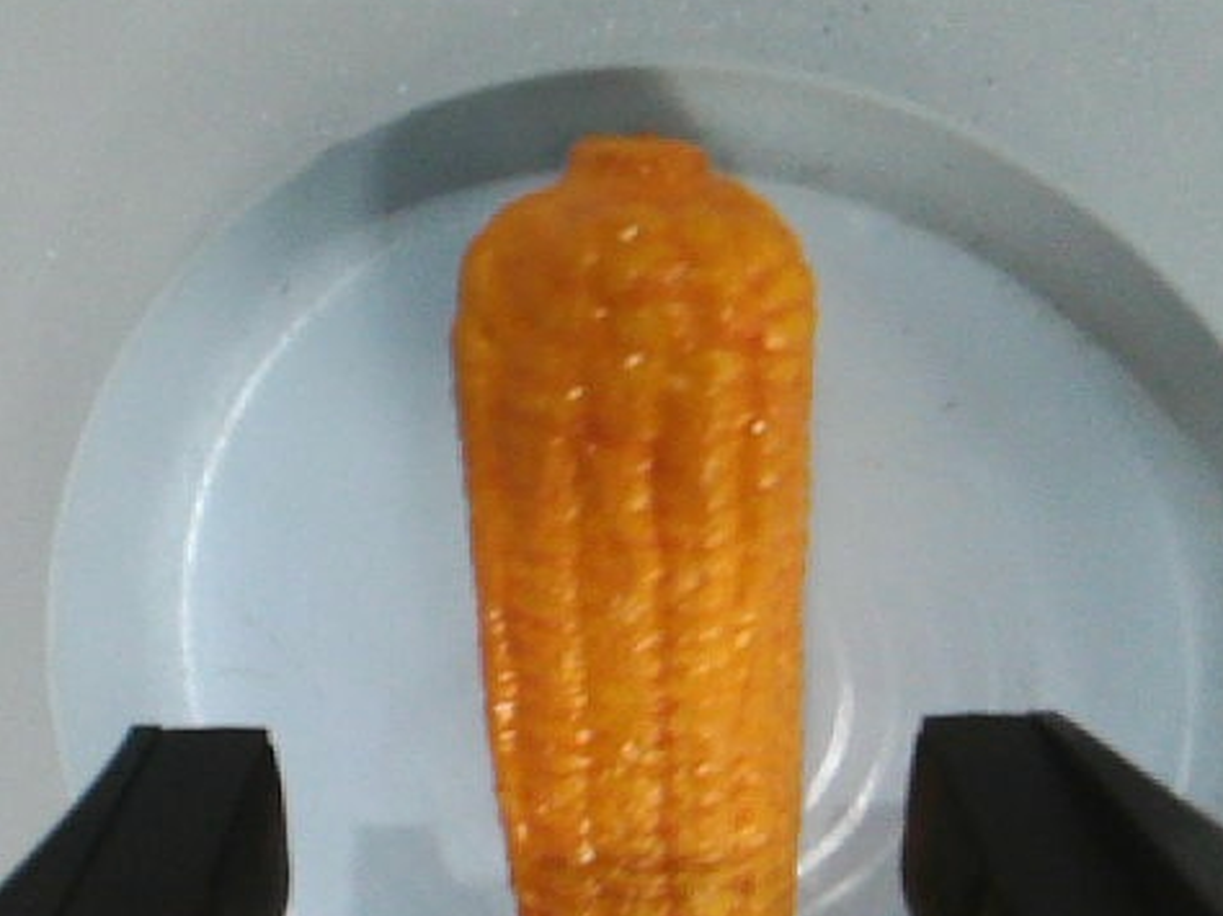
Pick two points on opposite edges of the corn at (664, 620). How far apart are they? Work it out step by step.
Real size: about 4.1 cm
Opposite edges: (477, 615), (800, 624)
Size in the image = sqrt((800 - 477)^2 + (624 - 615)^2) = 323 px
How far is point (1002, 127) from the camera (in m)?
0.17
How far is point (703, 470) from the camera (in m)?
0.14
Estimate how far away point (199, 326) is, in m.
0.19
